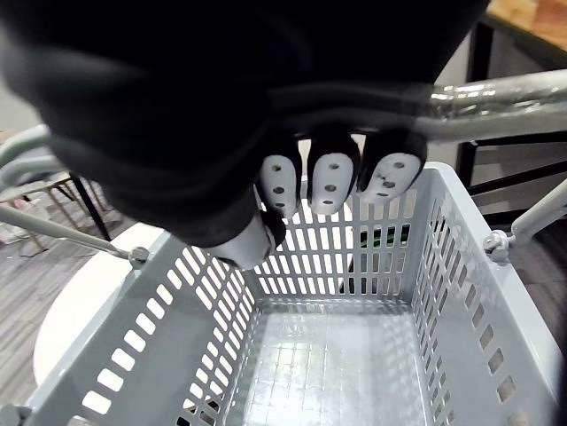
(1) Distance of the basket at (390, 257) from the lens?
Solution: It's 0.314 metres away.
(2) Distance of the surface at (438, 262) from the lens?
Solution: It's 0.231 metres away.
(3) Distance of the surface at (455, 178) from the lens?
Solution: It's 0.210 metres away.
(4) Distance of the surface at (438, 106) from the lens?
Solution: It's 0.062 metres away.
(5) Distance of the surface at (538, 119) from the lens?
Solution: It's 0.060 metres away.
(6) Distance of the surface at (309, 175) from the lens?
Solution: It's 0.081 metres away.
